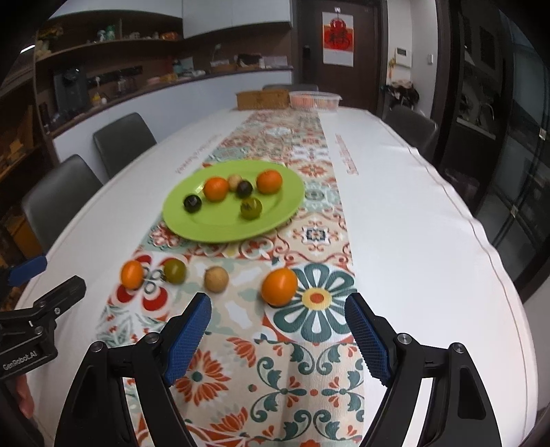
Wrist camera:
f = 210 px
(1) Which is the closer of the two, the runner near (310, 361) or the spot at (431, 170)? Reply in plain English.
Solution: In the comparison between the runner near (310, 361) and the spot at (431, 170), the closer to the camera is the runner near (310, 361).
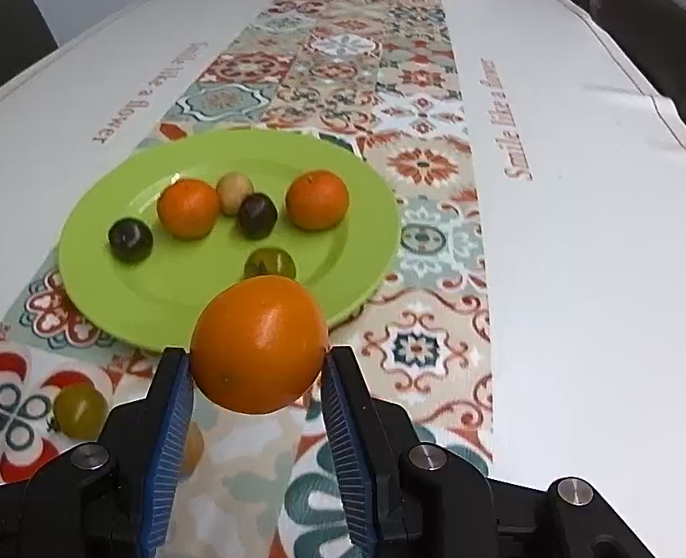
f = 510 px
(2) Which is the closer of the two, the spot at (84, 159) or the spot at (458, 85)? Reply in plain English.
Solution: In the comparison between the spot at (84, 159) and the spot at (458, 85), the closer to the camera is the spot at (84, 159).
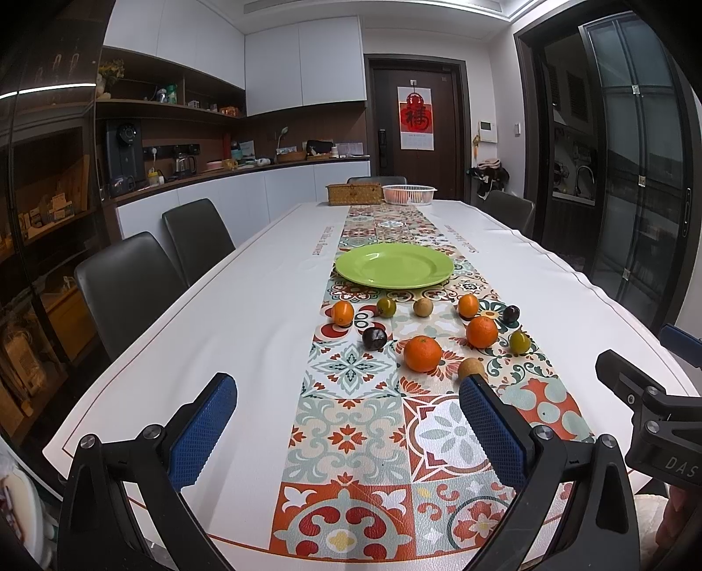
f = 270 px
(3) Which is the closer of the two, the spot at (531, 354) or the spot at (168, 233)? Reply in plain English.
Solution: In the comparison between the spot at (531, 354) and the spot at (168, 233), the closer to the camera is the spot at (531, 354).
